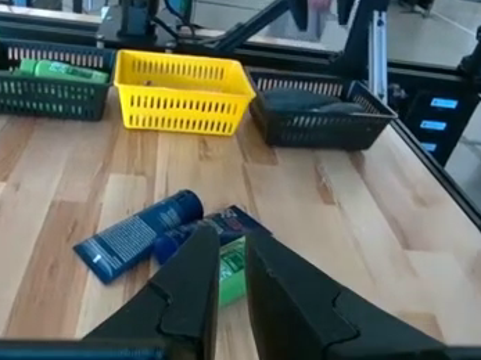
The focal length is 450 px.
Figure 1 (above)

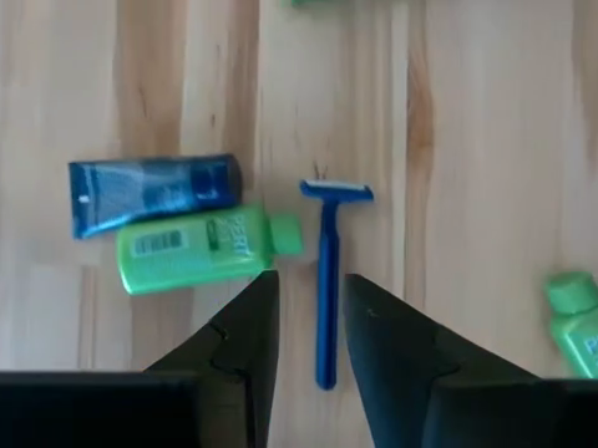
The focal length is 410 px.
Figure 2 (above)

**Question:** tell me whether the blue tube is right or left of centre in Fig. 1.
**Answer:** left

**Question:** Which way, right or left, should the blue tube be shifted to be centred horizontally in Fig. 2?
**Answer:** right

